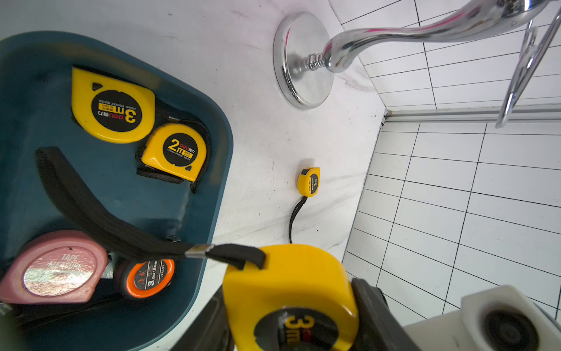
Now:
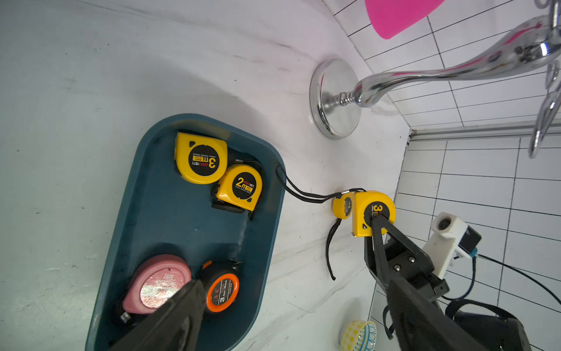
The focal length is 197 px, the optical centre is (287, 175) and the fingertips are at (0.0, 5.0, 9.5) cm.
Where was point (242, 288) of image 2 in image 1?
[179, 270]
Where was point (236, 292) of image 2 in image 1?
[171, 274]
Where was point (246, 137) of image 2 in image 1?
[181, 87]
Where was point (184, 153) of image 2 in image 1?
[83, 97]
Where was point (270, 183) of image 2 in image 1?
[217, 150]
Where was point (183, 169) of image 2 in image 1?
[84, 119]
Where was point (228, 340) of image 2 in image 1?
[155, 330]
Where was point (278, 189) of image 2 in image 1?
[223, 158]
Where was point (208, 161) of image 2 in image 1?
[125, 114]
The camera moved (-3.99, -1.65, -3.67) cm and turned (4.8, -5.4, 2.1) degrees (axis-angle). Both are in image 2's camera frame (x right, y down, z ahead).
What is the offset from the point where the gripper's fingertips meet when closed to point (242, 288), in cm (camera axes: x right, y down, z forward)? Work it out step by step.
Match in image 1: (179, 270)
Lens distortion: small
With the camera's turn undone = (179, 270) rotated by (-4.8, 5.4, -2.1) degrees = (202, 290)
Shift in x = 202 - 242 = -40 px
Pixels from centre = 202 - 287 = -85 px
Depth = (focal length * move right - pixels from centre * move ahead) / shift = (197 * (-3.99) - (-85) * (-3.67)) / (-40) = (-786.03 - 311.95) / (-40) = -1097.98 / (-40) = 27.4 cm
Right of the camera ≈ -6.3 cm
Down from the camera ≈ 14.7 cm
Offset = (right, down, depth) - fingertips = (-6.3, 14.7, 27.4) - (0.0, 5.0, 9.5) = (-6.3, 9.7, 17.9) cm
Is that point where the fingertips would close? no
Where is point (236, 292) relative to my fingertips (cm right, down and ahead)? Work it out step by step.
Match in image 1: (171, 274)
Lens distortion: small
With the camera's turn undone = (171, 274) rotated by (-4.8, 5.4, -2.1) degrees = (194, 294)
Shift in x = 194 - 236 = -42 px
Pixels from centre = 194 - 287 = -93 px
Depth = (focal length * move right - pixels from centre * move ahead) / shift = (197 * (-3.99) - (-93) * (-3.67)) / (-42) = (-786.03 - 341.31) / (-42) = -1127.34 / (-42) = 26.8 cm
Right of the camera ≈ -7.1 cm
Down from the camera ≈ 14.8 cm
Offset = (right, down, depth) - fingertips = (-7.1, 14.8, 26.8) - (0.0, 5.0, 9.5) = (-7.1, 9.8, 17.3) cm
Is that point where the fingertips would close? no
